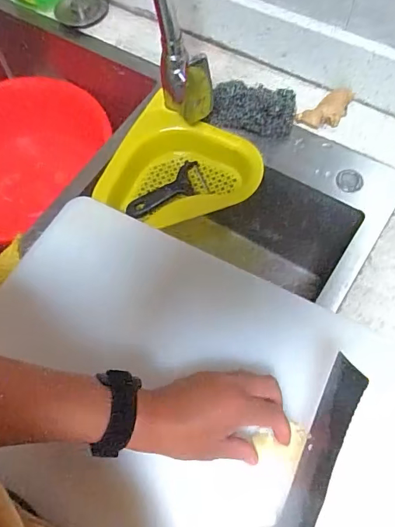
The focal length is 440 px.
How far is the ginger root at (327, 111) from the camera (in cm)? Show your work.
Edges: (302, 124), (351, 90)
Physical size: about 8.1 cm
Size in pixels = sqrt((351 - 302)^2 + (124 - 90)^2) = 60 px
Distance from the camera = focal length * physical size / size in pixels = 440 * 8.1 / 60 = 59.4 cm
